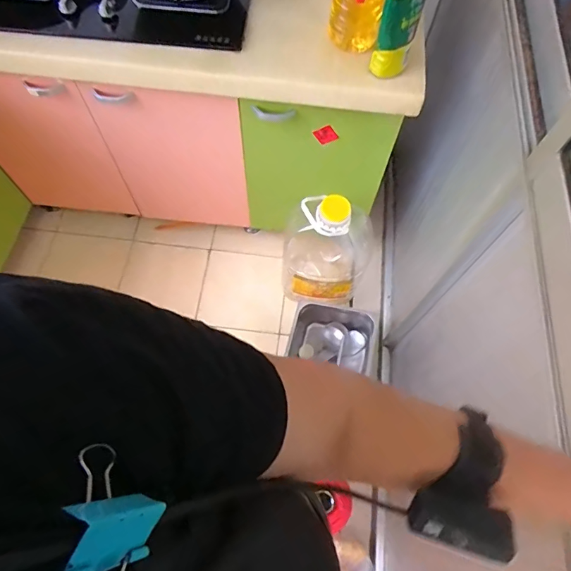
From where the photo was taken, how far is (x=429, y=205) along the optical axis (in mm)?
1280

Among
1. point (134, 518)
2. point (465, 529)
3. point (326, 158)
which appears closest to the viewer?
point (134, 518)

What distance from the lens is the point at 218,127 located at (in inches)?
47.11

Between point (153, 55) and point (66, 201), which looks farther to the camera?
point (66, 201)

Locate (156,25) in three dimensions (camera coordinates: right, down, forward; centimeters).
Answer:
(-32.3, -65.4, 107.0)

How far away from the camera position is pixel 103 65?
3.184 ft

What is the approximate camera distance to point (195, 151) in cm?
132.1

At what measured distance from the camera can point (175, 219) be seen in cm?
164.2

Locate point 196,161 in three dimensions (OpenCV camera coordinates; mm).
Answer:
(-286, -399, 1367)

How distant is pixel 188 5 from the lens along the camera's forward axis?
103.7cm

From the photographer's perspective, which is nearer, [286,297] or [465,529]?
[465,529]

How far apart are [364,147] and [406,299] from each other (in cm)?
53.8

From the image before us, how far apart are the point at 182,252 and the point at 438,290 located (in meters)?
1.02

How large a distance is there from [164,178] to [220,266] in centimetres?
40.1

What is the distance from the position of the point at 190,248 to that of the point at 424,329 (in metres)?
0.95

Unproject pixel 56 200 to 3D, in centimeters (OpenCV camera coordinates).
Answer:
(-82.0, -30.4, 152.2)

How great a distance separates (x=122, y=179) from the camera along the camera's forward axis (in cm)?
148.0

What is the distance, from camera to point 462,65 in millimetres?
1146

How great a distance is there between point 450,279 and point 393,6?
1.897ft

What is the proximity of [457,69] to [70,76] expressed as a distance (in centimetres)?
99.4

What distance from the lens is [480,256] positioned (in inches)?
33.32

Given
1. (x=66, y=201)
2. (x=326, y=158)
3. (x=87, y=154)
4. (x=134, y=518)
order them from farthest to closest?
(x=66, y=201)
(x=87, y=154)
(x=326, y=158)
(x=134, y=518)

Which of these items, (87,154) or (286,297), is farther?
(286,297)
